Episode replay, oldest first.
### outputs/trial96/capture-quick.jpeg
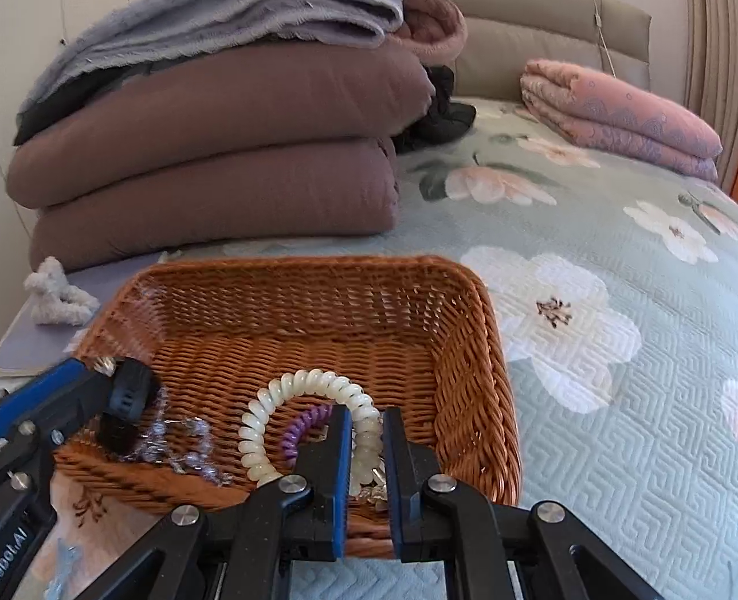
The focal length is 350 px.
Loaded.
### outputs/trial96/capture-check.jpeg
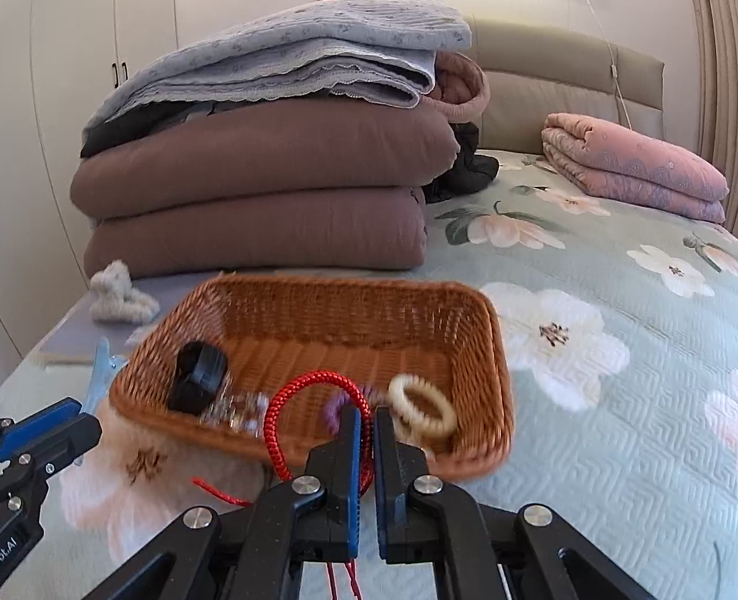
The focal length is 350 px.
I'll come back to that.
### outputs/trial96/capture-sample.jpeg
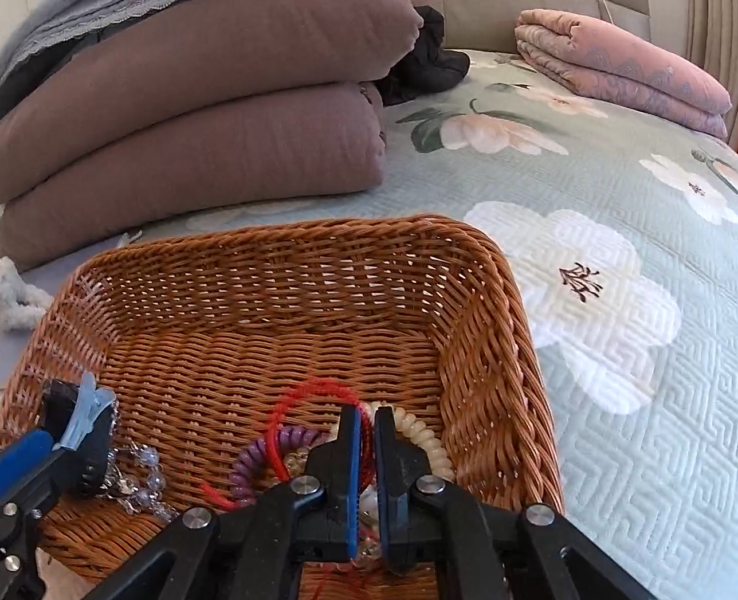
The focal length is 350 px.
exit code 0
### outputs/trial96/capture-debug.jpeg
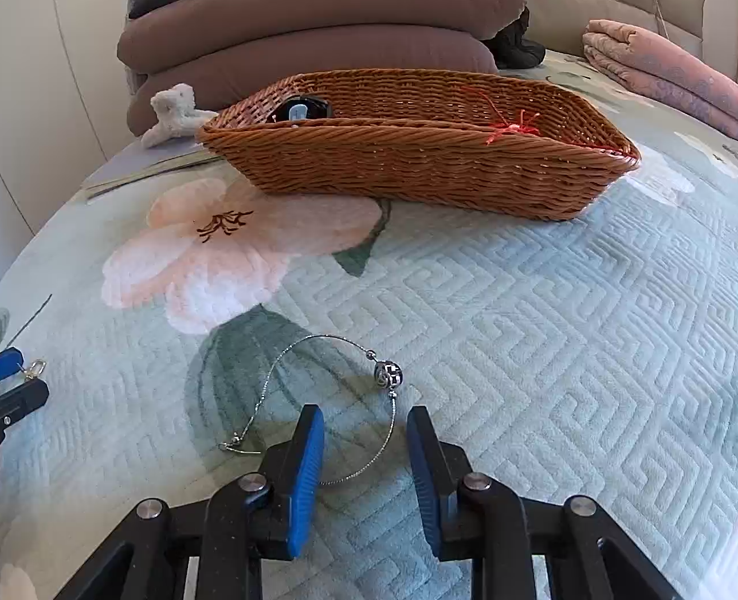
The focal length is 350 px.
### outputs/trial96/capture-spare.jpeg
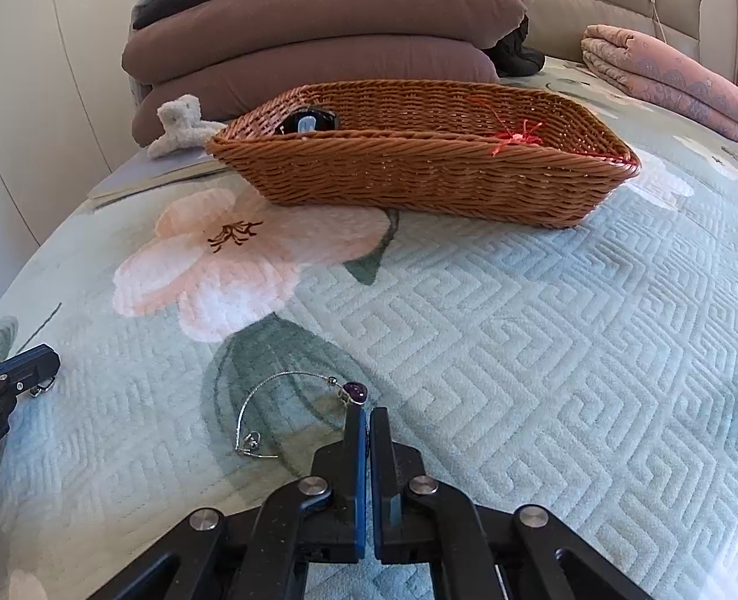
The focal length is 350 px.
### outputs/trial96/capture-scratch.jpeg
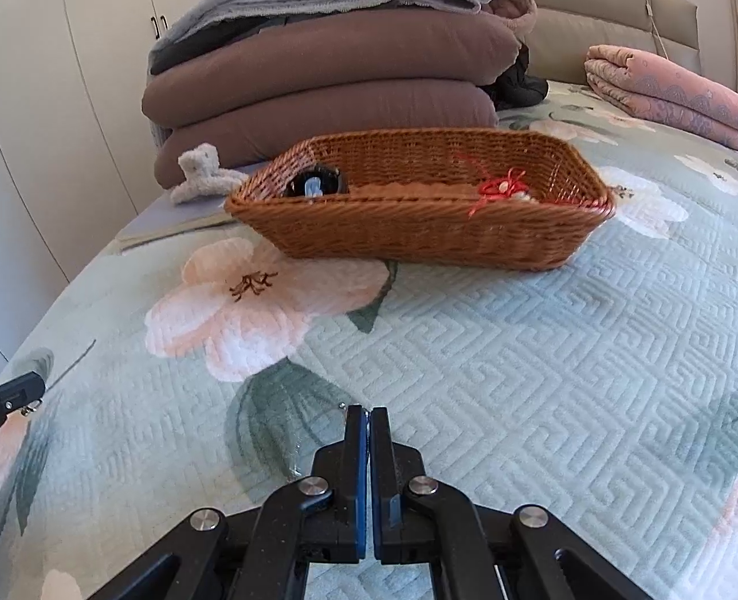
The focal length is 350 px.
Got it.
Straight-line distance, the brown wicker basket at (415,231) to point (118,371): 251 millimetres.
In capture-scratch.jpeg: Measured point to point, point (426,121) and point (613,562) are 502 millimetres apart.
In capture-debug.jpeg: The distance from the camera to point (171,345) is 159 millimetres.
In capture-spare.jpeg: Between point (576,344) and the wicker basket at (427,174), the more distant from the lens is the wicker basket at (427,174).
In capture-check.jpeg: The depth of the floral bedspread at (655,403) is 241 millimetres.
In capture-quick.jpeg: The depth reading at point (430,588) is 135 millimetres.
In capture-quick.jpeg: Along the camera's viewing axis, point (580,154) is 686 millimetres out.
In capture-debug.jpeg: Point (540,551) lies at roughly 60 millimetres from the camera.
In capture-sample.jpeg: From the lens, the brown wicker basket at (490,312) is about 143 millimetres away.
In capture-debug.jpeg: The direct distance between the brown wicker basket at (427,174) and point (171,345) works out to 170 millimetres.
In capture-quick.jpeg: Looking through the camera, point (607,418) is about 200 millimetres away.
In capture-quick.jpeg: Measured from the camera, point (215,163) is 350 millimetres away.
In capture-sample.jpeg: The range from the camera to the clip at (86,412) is 128 millimetres.
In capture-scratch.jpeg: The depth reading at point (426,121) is 442 millimetres.
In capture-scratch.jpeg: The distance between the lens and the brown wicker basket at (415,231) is 231 millimetres.
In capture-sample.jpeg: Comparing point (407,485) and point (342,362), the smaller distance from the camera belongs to point (407,485).
